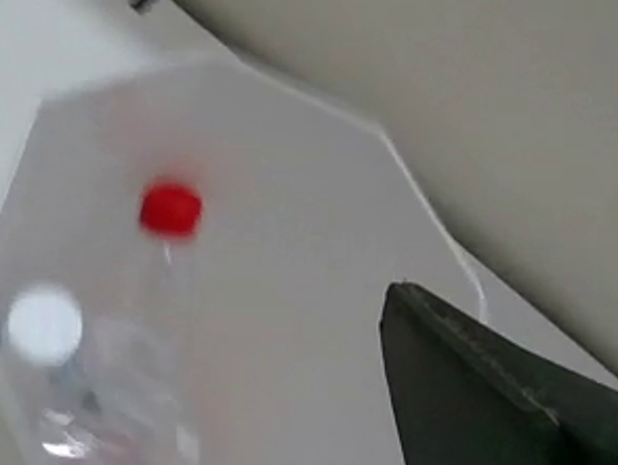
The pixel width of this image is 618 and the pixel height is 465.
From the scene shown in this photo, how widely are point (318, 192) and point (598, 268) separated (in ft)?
1.49

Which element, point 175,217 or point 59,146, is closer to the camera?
point 59,146

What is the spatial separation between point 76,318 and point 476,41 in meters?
0.43

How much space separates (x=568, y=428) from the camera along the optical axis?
87mm

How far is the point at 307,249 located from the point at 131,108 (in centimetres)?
12.2

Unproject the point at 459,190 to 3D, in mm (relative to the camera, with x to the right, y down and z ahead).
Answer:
(132, -39, 773)

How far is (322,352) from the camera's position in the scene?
413mm

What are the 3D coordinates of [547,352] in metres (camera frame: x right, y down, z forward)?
(0.216, 0.110, 0.809)

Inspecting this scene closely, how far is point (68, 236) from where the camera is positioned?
1.247 ft

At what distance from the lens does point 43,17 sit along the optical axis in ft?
2.11

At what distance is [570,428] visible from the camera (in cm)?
8.7

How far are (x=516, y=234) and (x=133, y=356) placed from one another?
45.7 centimetres

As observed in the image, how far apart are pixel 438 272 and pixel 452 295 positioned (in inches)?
0.46

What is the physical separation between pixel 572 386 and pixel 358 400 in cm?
29.7

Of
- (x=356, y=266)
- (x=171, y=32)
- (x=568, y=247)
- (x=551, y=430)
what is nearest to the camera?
(x=551, y=430)

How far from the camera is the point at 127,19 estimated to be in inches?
27.04

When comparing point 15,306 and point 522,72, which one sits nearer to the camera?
point 15,306

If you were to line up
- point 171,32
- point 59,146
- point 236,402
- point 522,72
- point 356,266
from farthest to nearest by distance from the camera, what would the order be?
point 171,32 → point 522,72 → point 236,402 → point 356,266 → point 59,146

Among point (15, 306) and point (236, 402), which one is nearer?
point (15, 306)

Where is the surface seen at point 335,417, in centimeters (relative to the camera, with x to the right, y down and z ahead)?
(1.1, 8.7, 39.8)

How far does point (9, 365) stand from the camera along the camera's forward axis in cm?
31.1

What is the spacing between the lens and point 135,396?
1.383 ft

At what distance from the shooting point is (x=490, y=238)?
80.2cm
